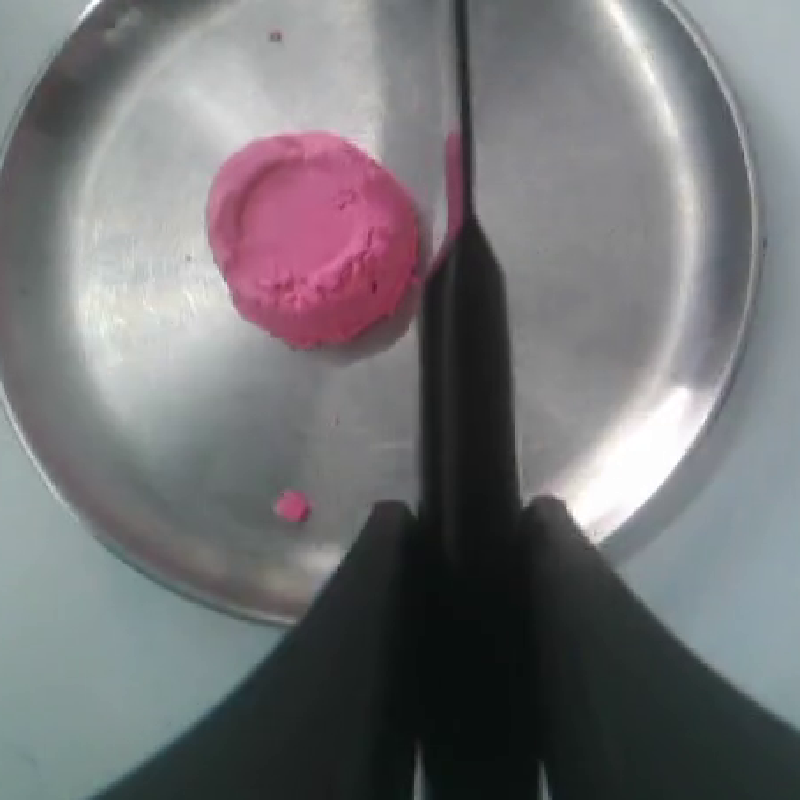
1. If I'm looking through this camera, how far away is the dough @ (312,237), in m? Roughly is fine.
0.28 metres
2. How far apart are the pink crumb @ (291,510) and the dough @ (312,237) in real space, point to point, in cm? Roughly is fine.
9 centimetres
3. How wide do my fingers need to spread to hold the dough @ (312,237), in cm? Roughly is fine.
7 centimetres
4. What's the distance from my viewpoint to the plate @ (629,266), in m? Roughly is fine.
0.29 metres
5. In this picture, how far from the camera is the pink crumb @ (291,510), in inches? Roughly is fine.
11 inches
